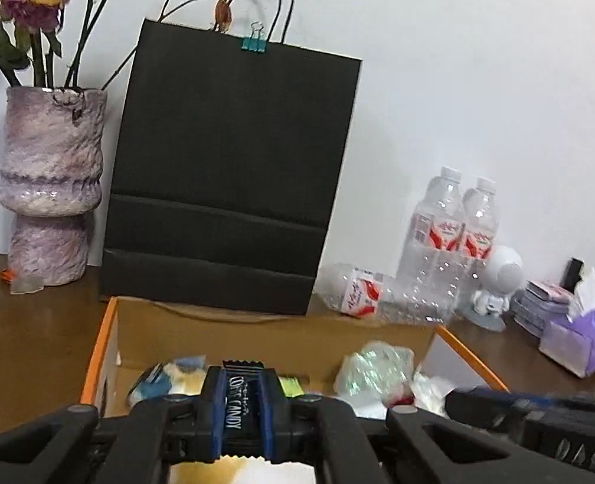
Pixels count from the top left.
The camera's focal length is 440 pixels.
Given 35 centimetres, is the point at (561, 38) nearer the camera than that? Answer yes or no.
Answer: no
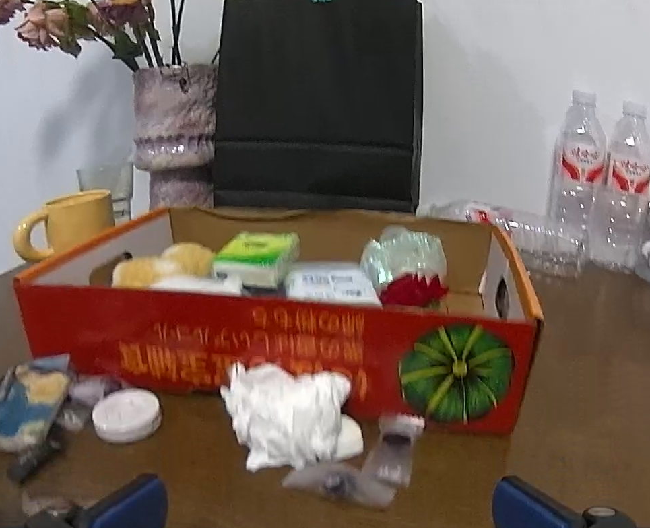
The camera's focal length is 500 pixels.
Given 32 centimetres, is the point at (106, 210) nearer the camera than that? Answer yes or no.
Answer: no
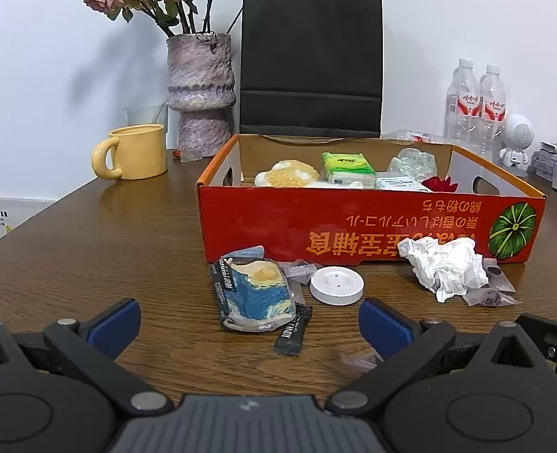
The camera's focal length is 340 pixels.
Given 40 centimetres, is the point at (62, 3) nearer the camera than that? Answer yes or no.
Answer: no
